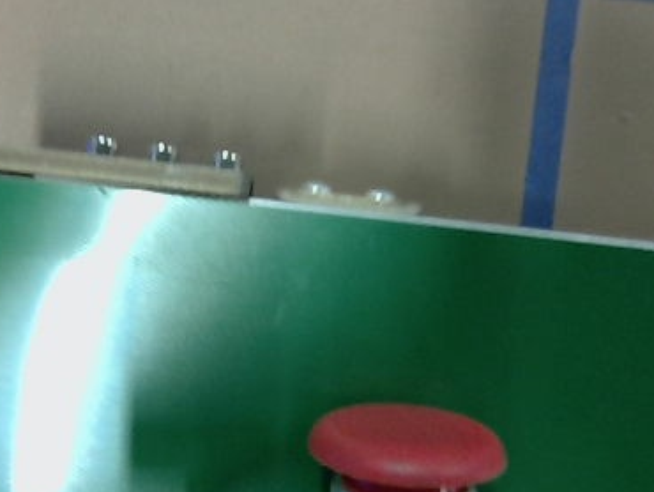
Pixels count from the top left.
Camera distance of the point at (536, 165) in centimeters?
25.6

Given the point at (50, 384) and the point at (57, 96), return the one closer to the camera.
point at (50, 384)

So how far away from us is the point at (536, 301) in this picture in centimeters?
18.7

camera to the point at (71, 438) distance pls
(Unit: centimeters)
18.2

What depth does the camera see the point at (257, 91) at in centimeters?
25.1

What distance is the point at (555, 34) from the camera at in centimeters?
25.6

